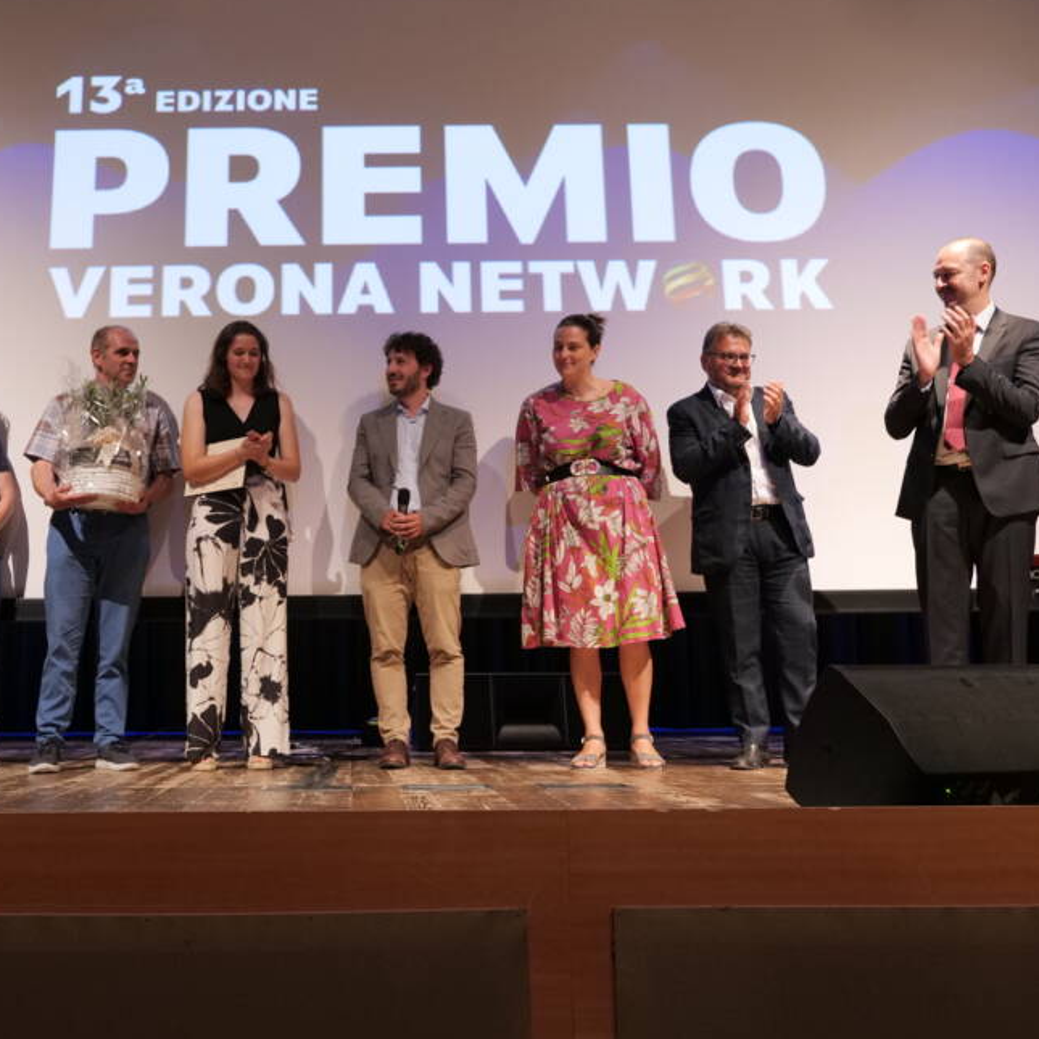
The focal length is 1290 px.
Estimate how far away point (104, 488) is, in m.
4.736
